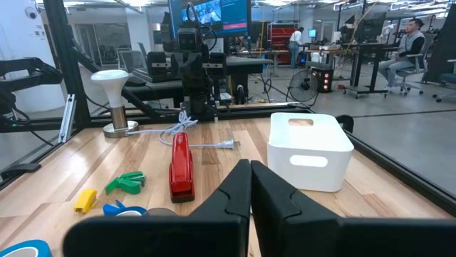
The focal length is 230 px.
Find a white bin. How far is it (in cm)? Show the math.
Pixel: (309, 149)
Endpoints: (268, 147), (350, 155)
Size in pixels = √((350 - 268)² + (155 - 147)²) = 82 px
True size ≈ 12.9 cm
Depth = focal length × true size / size in pixels = 230 × 12.9 / 82 = 36.2 cm
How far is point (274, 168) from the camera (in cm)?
41.2
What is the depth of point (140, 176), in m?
0.426
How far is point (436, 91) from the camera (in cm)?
464.5
